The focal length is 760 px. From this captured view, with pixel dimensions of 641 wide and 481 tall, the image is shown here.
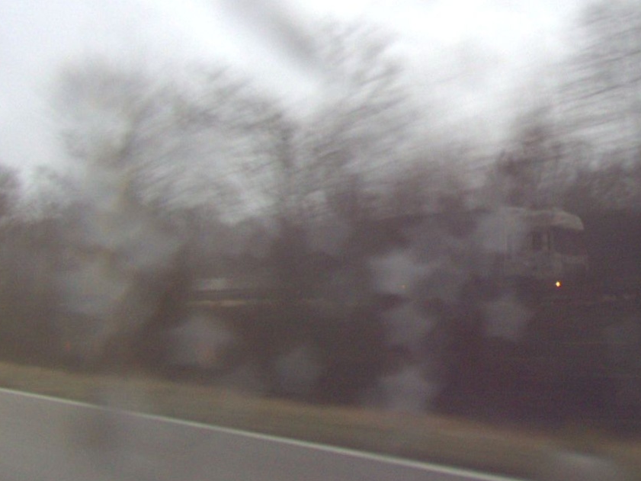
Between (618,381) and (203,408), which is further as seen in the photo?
(203,408)

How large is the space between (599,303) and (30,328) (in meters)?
20.0

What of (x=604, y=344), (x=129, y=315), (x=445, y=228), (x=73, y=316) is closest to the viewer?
(x=604, y=344)

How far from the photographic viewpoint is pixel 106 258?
22265 millimetres

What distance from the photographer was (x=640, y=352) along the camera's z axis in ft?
31.7

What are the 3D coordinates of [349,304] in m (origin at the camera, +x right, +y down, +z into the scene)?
(0.57, 1.18, 14.41)

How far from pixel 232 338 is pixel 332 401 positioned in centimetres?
425

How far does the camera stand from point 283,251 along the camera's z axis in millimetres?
16324

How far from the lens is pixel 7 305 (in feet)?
91.0

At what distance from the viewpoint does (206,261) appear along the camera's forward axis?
2025 cm

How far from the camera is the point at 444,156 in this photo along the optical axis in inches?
535

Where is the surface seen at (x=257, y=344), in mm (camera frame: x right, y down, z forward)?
(-1203, 2011, 15379)

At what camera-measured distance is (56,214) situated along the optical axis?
3431 centimetres

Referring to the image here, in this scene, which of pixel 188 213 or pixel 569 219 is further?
pixel 188 213

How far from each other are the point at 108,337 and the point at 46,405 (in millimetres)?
8688

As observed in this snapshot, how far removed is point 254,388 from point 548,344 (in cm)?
784

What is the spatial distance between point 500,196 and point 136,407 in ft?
20.6

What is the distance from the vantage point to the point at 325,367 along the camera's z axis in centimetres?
1451

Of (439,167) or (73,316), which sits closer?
(439,167)

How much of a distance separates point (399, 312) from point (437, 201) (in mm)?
2681

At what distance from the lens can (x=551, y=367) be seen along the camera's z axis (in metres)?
10.9

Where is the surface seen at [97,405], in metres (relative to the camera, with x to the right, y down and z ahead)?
(-3.30, 2.46, 12.15)

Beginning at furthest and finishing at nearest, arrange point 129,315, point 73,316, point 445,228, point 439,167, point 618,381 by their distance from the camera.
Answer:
point 73,316 → point 129,315 → point 439,167 → point 445,228 → point 618,381
